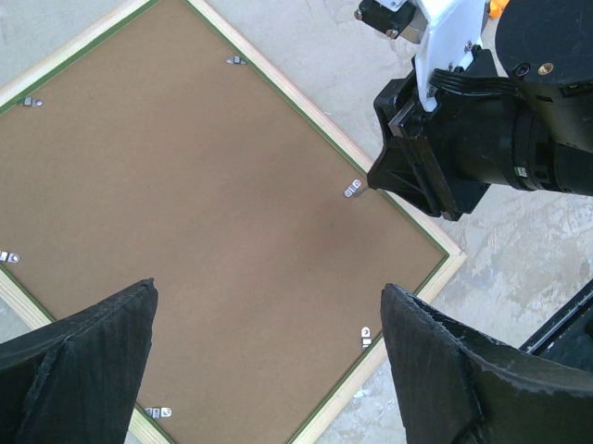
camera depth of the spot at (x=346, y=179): 0.414 metres
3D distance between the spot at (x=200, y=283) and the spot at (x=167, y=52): 0.244 metres
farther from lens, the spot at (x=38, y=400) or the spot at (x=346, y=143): the spot at (x=346, y=143)
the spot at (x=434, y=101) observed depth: 0.217 metres
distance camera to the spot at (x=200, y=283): 0.368 metres
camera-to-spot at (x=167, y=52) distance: 0.413 metres
